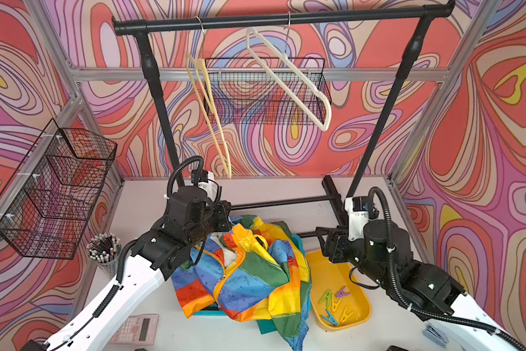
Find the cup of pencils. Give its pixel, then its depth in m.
(96, 246), 0.823 m
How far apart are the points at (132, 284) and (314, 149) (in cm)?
91.7
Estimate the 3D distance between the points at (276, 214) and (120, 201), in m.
0.622
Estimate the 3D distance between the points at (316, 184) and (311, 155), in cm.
12.1
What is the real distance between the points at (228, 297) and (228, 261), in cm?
10.1
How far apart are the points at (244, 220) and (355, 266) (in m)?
0.404
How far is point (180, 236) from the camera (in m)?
0.541
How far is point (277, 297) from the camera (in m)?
0.734
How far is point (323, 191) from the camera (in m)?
1.179
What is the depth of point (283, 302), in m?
0.721
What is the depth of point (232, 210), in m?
1.081
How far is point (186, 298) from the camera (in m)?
0.749
